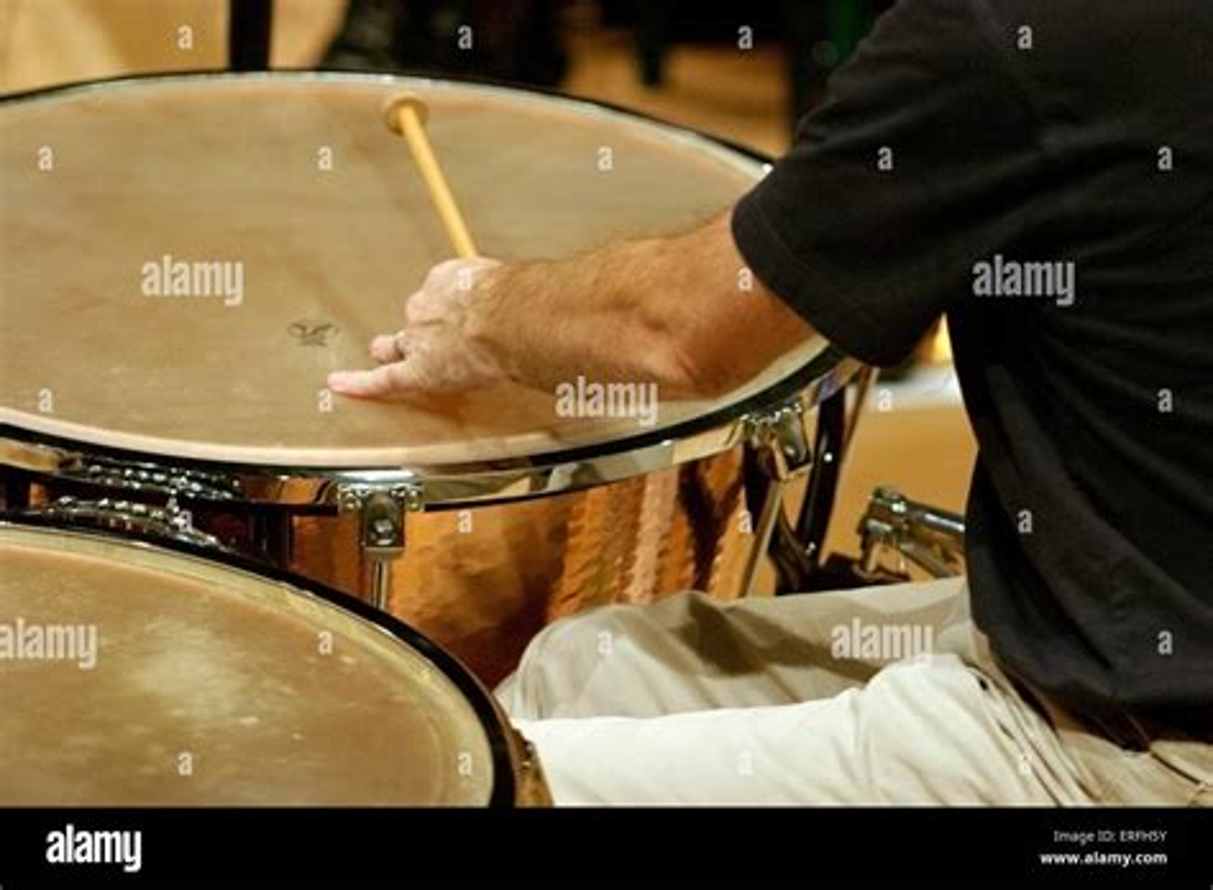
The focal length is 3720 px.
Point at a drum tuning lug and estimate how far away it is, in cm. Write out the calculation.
Pixel: (380, 528)
Endpoints: (380, 487), (382, 607)
Size in the image = √((382 − 380)² + (607 − 487)²) = 120 px
Physical size ≈ 8.9 cm
Distance = focal length × physical size ÷ size in the image = 3720 × 8.9 ÷ 120 = 275.9 cm
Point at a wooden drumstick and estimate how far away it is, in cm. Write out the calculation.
Pixel: (426, 159)
Endpoints: (397, 95), (469, 257)
Size in the image = √((469 − 397)² + (257 − 95)²) = 177 px
Physical size ≈ 16.0 cm
Distance = focal length × physical size ÷ size in the image = 3720 × 16.0 ÷ 177 = 336.3 cm
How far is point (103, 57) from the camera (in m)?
4.517
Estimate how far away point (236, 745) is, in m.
2.425
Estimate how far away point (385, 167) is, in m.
3.355
